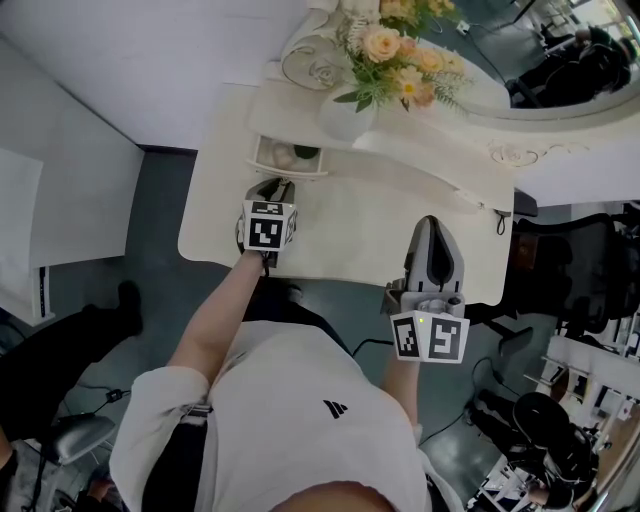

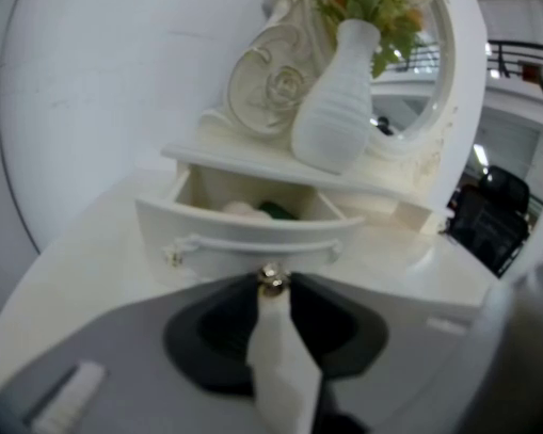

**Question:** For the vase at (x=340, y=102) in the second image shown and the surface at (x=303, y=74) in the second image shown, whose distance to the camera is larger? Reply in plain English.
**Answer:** The surface at (x=303, y=74) in the second image shown is further.

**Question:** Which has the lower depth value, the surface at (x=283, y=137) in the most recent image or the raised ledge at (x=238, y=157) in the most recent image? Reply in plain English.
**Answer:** The raised ledge at (x=238, y=157) in the most recent image is closer to the camera.

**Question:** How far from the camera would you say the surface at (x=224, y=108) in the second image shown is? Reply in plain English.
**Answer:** Roughly 20.2 centimetres from the viewpoint.

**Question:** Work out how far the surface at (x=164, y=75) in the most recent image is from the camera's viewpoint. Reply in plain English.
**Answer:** Maybe 17.1 centimetres.

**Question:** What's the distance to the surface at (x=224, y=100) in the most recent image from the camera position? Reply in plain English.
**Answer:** Roughly 19.5 centimetres from the viewpoint.

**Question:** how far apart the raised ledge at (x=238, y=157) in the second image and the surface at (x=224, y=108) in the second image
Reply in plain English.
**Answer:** 12.9 centimetres

